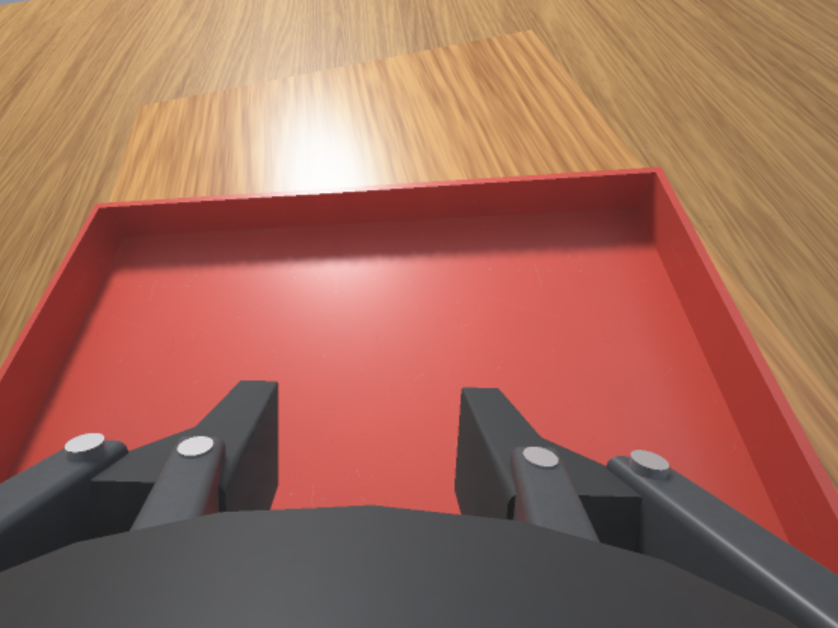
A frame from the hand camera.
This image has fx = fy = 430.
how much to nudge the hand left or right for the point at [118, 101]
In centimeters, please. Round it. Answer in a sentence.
Taken left-right from the claw, the point at [118, 101] is located 23cm to the left.

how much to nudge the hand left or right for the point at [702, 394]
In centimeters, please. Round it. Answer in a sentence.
Taken left-right from the claw, the point at [702, 394] is located 14cm to the right.

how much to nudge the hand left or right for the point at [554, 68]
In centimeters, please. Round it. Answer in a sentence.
Taken left-right from the claw, the point at [554, 68] is located 14cm to the right.

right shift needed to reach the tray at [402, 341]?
Yes.

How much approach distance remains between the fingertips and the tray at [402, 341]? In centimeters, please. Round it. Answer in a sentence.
Only counting the approach direction, the tray at [402, 341] is forward of the fingertip plane by 12cm.

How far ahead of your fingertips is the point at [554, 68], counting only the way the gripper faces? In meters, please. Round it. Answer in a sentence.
To be level with the point at [554, 68], the gripper must still advance 0.28m.

